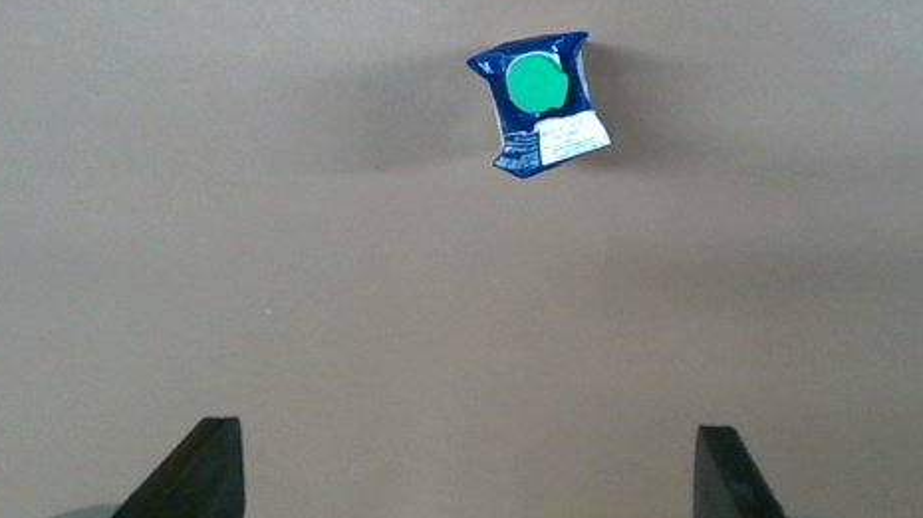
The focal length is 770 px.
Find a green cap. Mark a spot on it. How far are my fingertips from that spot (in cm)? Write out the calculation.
Where the fingertips would meet: at (470, 468), depth ≈ 16.4 cm
Green cap: at (536, 78), depth ≈ 41.0 cm
Forward = object depth − fingertip depth = 41.0 − 16.4 = 24.6 cm
Right of the fingertips ≈ 2.0 cm
Down from the fingertips ≈ -11.5 cm
Distance = √(forward² + right² + down²) = √(24.6² + 2.0² + (-11.5)²) = 27.2 cm
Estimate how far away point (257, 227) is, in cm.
63.5
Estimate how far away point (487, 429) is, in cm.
65.7
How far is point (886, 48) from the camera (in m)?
0.605
